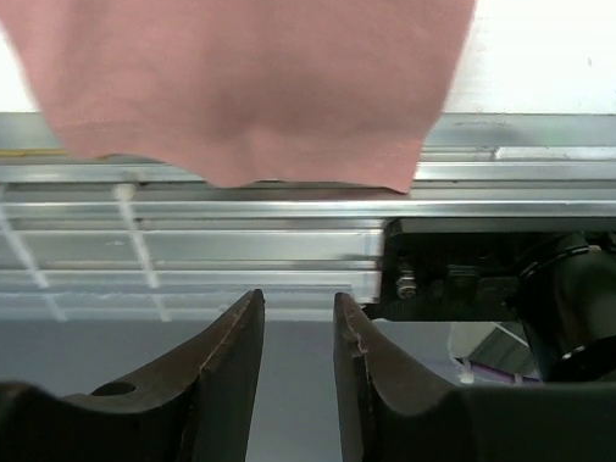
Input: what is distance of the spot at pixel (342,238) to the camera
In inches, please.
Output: 9.8 inches.
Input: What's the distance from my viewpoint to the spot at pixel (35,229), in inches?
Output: 10.0 inches.
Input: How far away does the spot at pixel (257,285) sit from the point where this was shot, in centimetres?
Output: 27.3 centimetres.
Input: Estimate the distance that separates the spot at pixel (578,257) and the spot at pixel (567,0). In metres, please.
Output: 0.112 metres.
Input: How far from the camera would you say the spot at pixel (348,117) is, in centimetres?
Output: 19.7 centimetres.
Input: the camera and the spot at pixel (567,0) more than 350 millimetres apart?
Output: Nope.
